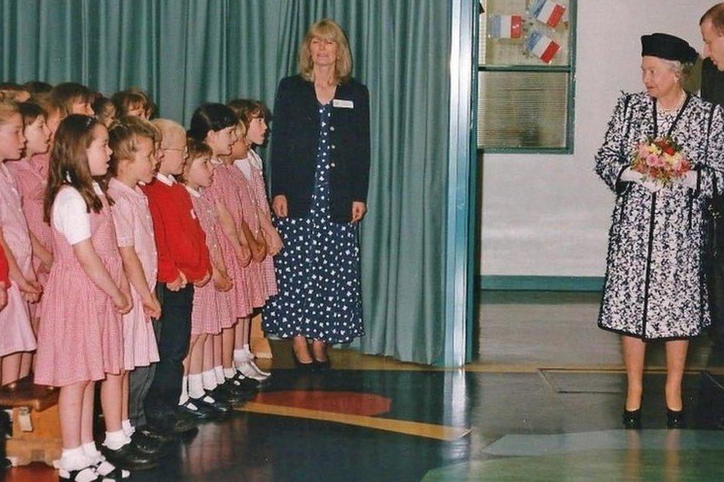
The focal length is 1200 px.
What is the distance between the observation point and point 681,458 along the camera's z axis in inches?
173

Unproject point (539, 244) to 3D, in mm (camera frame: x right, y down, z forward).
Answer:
(1331, 29, 9001)

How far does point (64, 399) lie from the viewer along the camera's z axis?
391cm

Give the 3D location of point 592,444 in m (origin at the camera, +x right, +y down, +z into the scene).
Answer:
(0.88, 0.77, 4.56)

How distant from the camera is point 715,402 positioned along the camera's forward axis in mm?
5322

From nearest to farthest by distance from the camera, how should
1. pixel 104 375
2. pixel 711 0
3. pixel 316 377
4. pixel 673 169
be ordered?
pixel 104 375 → pixel 673 169 → pixel 316 377 → pixel 711 0

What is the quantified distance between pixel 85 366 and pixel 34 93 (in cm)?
188

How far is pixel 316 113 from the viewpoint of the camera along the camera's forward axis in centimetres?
588

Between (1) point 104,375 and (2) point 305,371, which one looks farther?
(2) point 305,371

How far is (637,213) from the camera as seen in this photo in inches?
191

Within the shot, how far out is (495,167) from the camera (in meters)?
8.96

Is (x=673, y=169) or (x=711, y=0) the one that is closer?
(x=673, y=169)

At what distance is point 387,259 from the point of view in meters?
6.28

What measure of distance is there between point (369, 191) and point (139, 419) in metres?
2.17

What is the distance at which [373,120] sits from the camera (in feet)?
20.6

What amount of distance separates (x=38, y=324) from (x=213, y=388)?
98 cm

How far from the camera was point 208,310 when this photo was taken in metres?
4.94

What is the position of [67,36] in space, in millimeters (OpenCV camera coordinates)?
(-1593, -1105, 6511)

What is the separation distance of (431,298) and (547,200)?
3112 millimetres

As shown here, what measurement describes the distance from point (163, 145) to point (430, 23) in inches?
78.9

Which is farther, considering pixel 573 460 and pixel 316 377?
pixel 316 377

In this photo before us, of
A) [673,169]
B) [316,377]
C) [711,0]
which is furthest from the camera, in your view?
[711,0]

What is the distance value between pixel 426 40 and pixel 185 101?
1373mm
